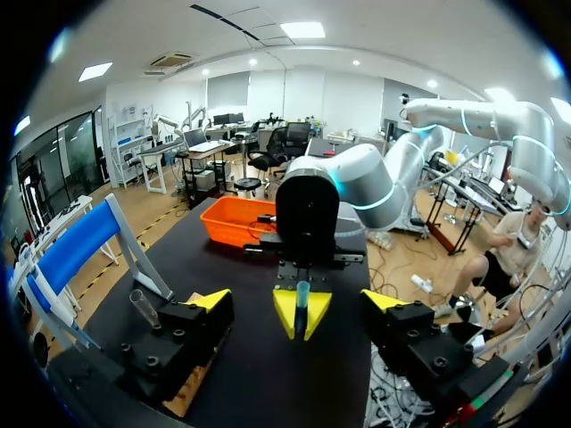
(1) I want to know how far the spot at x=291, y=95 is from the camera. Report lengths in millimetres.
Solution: Its depth is about 4183 mm.
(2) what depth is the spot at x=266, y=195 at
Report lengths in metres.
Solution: That's 2.548 m.
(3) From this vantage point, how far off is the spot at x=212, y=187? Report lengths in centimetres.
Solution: Close to 252.1 cm.
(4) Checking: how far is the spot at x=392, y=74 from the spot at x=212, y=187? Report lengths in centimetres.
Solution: Around 458.1 cm, point to point.
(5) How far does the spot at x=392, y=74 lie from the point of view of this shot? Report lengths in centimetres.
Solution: The camera is 296.1 cm from the spot at x=392, y=74.
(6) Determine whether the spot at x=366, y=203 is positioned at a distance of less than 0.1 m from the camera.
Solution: No
